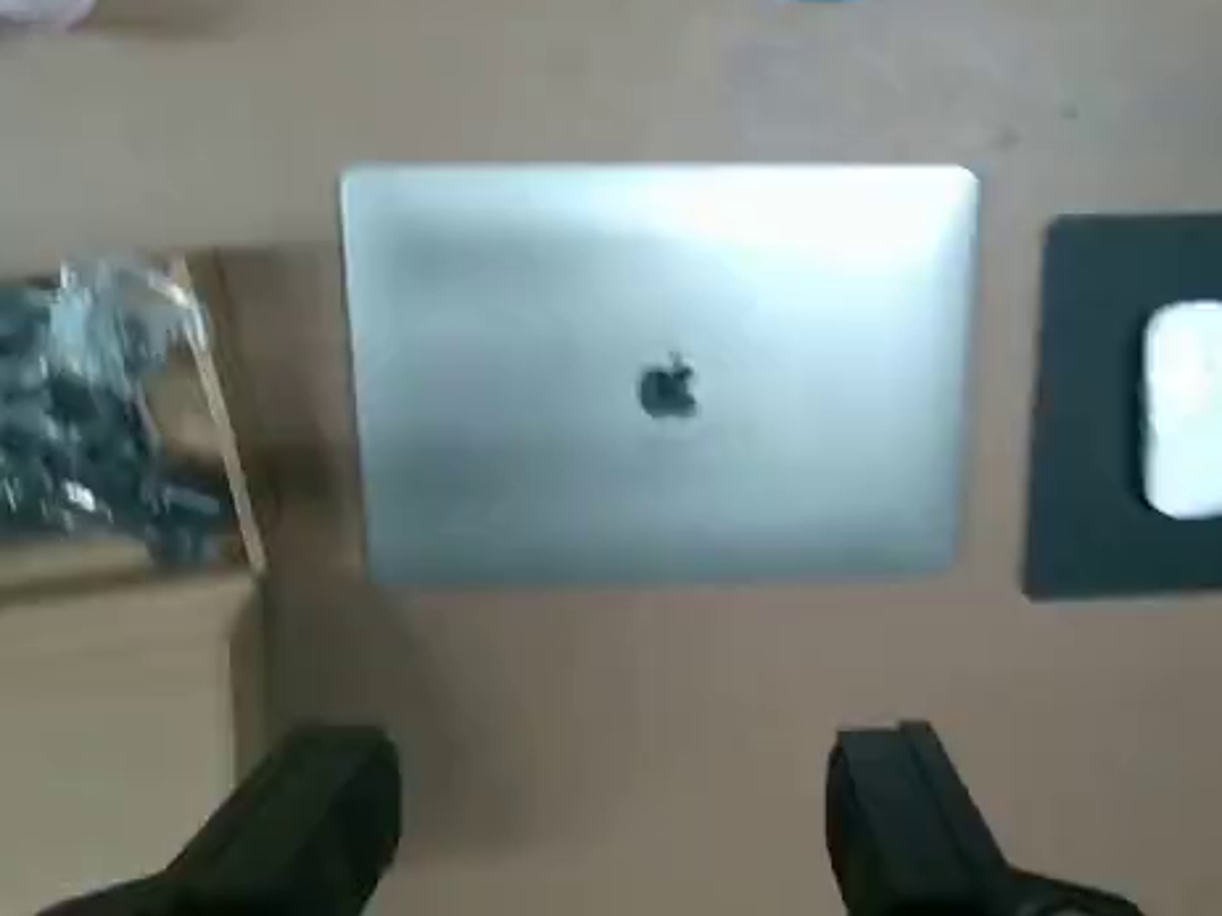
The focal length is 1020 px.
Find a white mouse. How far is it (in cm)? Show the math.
Location: (1202, 407)
Opposite edges: (1204, 302), (1204, 516)
Size in the image = 516 - 302 = 214 px
Physical size ≈ 11.3 cm
Depth = focal length · physical size / size in the image = 1020 · 11.3 / 214 = 53.9 cm
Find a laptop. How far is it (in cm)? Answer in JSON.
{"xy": [661, 376], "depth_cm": 51.2}
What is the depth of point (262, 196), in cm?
48.4
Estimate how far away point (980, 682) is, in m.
0.570
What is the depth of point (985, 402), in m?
0.530
